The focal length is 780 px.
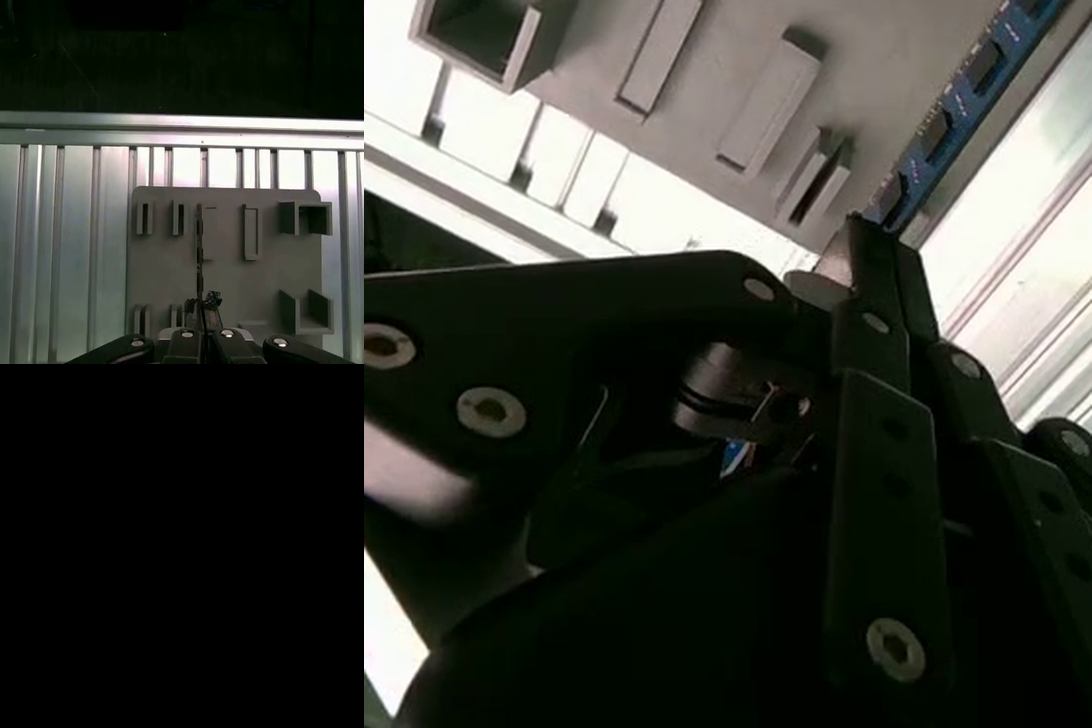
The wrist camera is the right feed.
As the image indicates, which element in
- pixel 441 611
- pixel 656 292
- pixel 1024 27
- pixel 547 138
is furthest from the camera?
pixel 547 138

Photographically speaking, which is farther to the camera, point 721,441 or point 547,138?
point 547,138

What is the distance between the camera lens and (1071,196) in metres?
0.30

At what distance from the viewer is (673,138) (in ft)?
1.02

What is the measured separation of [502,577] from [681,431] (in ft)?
0.13

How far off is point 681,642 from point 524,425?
0.081 feet

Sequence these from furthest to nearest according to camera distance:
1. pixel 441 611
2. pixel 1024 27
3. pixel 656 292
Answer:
pixel 1024 27 → pixel 656 292 → pixel 441 611

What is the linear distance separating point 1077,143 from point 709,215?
6.04 inches

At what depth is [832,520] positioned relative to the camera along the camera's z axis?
2.99 inches

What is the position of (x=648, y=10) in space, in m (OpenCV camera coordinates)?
(-0.028, -0.125, 0.273)

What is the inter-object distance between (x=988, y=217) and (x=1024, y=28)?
0.18 meters

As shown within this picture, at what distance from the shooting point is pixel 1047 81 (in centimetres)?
27.6

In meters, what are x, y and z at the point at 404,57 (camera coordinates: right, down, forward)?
(-0.128, -0.122, 0.319)

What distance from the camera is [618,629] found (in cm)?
6.5

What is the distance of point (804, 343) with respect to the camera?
0.372 ft

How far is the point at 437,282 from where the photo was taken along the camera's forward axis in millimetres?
86

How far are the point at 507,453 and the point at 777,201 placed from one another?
259 mm

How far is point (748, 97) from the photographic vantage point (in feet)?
0.95

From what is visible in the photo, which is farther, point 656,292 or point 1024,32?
point 1024,32

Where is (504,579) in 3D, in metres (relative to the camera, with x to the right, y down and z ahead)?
(-0.020, 0.020, 0.075)

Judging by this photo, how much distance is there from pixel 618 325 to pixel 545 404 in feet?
0.06

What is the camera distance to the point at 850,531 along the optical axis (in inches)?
2.93

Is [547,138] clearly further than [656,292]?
Yes
